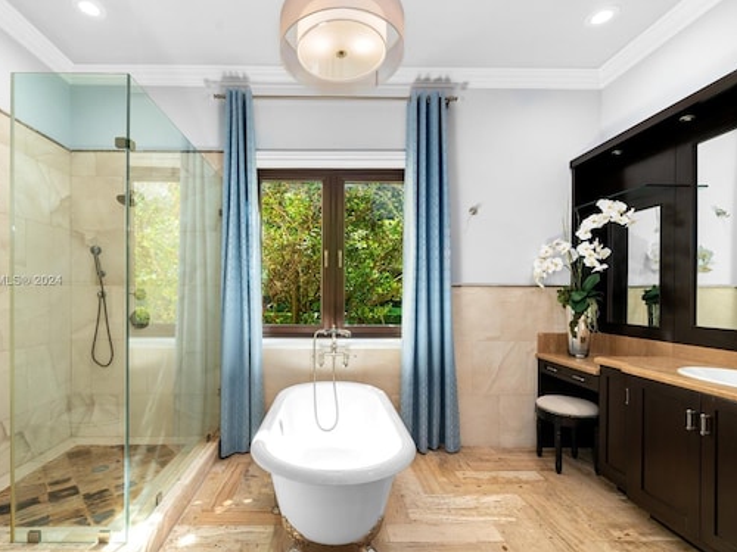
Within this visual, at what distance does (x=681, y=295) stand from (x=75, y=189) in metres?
3.28

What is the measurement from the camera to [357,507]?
5.23 ft

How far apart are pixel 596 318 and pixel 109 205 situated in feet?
10.3

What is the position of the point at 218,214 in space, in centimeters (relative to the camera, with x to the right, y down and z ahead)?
(-109, -45, 288)

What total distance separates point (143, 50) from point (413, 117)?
6.32 ft

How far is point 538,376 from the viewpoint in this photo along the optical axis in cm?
311

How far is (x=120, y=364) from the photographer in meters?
1.75

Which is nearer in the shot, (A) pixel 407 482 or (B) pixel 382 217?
(A) pixel 407 482

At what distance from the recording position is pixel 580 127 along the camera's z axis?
10.6ft

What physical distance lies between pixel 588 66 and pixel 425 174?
57.5 inches

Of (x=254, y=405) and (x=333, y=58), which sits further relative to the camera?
(x=254, y=405)

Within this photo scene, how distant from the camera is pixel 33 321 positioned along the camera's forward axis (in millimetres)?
1735

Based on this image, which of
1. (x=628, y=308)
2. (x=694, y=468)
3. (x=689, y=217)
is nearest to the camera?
(x=694, y=468)

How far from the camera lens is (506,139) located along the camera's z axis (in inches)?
125

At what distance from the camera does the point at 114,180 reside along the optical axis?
1775 millimetres

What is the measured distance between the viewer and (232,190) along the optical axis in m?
2.82

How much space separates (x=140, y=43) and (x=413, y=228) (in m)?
2.23

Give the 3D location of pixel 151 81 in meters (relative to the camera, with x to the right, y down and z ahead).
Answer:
(-1.62, -1.44, 2.94)

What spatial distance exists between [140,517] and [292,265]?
187cm

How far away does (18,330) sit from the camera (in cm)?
167

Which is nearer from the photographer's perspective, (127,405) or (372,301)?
(127,405)

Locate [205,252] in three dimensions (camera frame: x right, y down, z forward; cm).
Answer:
(-112, -16, 272)

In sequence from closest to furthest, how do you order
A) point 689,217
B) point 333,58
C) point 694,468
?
point 333,58, point 694,468, point 689,217
